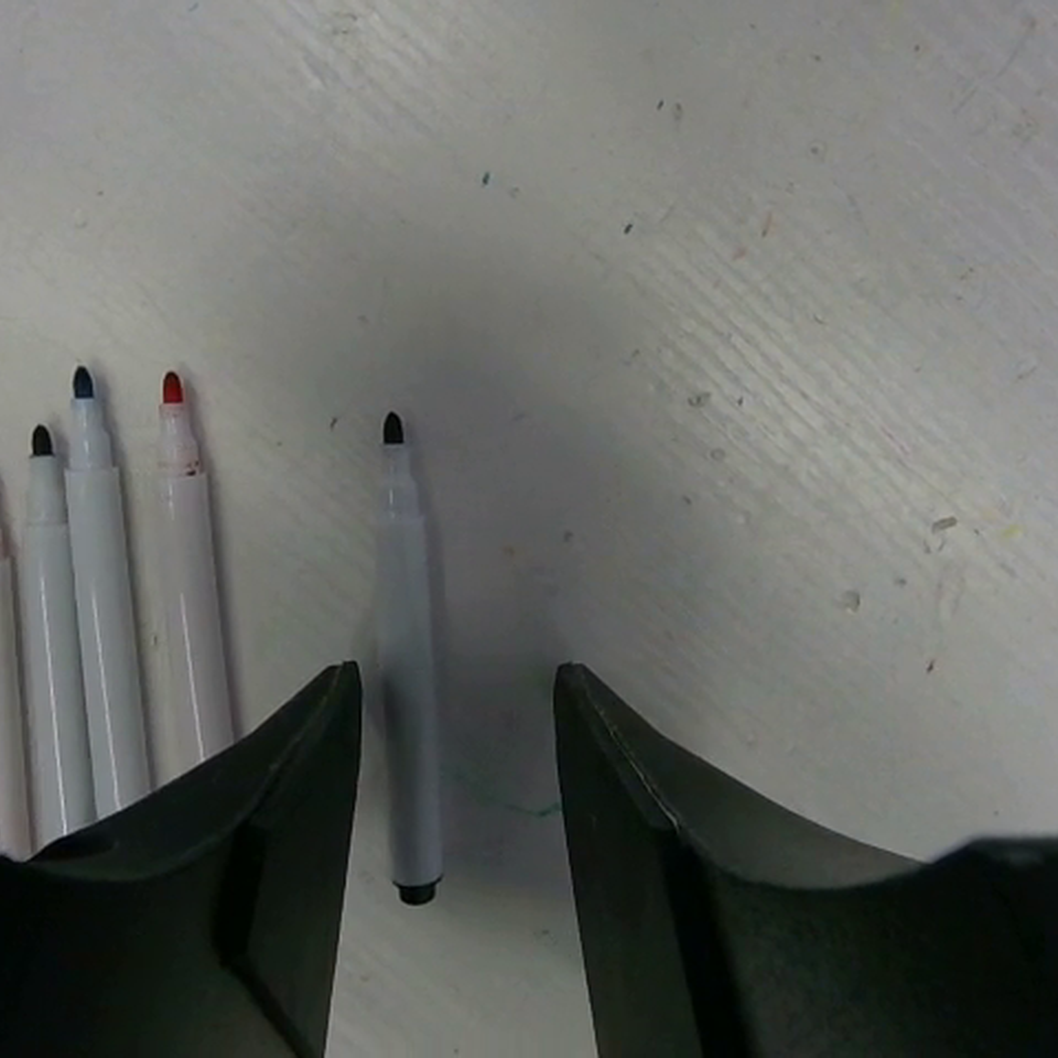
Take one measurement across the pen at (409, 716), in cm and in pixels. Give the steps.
Actual size ≈ 9.1 cm
Edges: (391, 413), (421, 901)
Size in pixels = sqrt((421 - 391)^2 + (901 - 413)^2) = 489 px
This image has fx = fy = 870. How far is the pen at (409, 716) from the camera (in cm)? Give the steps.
Depth = focal length * actual size / size in pixels = 870 * 9.1 / 489 = 16.2 cm
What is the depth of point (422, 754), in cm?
15.6
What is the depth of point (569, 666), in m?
0.143
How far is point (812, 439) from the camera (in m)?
0.139
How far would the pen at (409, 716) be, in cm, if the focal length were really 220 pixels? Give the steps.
Depth = focal length * actual size / size in pixels = 220 * 9.1 / 489 = 4.1 cm
